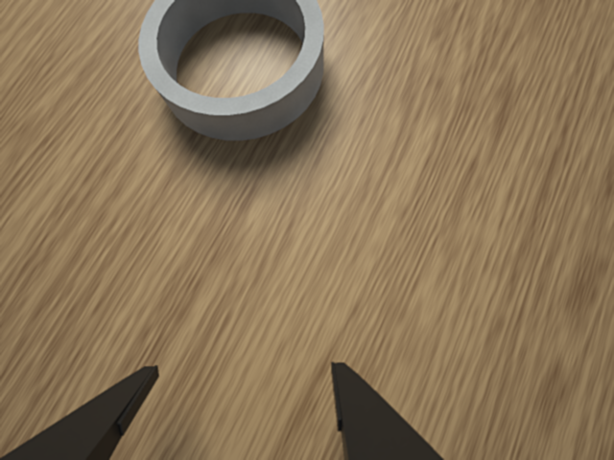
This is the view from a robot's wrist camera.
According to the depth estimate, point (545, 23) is 19.2 centimetres from the camera.
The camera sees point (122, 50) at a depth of 20.2 centimetres.
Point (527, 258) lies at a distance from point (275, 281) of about 11.9 centimetres.
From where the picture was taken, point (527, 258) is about 16.1 centimetres away.
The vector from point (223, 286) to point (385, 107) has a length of 12.6 centimetres.
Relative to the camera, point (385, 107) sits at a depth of 18.4 centimetres.
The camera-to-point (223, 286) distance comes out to 16.5 centimetres.
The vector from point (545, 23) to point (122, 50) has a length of 24.5 centimetres.
